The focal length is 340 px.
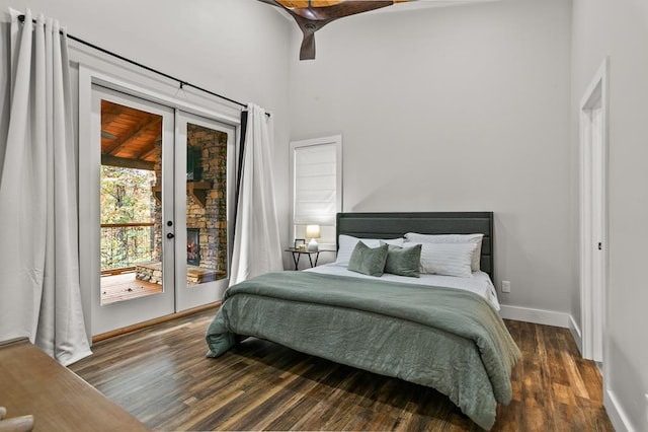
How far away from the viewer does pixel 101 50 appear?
2955mm

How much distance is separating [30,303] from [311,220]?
3166mm

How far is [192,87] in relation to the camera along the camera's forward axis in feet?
12.4

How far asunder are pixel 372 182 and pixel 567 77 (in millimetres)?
2246

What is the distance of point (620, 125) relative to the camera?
180cm

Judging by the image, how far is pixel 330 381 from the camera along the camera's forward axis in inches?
91.7

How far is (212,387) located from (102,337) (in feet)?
4.91

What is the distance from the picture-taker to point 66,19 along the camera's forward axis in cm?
278

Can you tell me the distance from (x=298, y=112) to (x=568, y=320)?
4.13 m

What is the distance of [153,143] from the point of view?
3574 mm

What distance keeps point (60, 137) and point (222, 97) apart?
6.11 ft

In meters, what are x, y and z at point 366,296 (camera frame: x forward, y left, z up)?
(2.31, -0.28, -0.54)

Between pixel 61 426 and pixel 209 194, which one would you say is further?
pixel 209 194

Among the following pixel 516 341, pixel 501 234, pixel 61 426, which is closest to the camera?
pixel 61 426

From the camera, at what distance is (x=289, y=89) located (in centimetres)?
514

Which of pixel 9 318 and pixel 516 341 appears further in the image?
pixel 516 341

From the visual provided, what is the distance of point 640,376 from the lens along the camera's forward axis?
5.00ft

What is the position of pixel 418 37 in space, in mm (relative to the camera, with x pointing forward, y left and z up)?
(4129, -1134, 2141)

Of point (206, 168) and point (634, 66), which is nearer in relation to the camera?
point (634, 66)

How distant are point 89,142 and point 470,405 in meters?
3.42

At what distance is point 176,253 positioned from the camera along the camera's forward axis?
12.2ft

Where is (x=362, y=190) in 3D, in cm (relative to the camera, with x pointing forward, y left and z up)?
(446, -50, 33)

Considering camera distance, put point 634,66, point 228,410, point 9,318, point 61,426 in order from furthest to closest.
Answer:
1. point 9,318
2. point 228,410
3. point 634,66
4. point 61,426
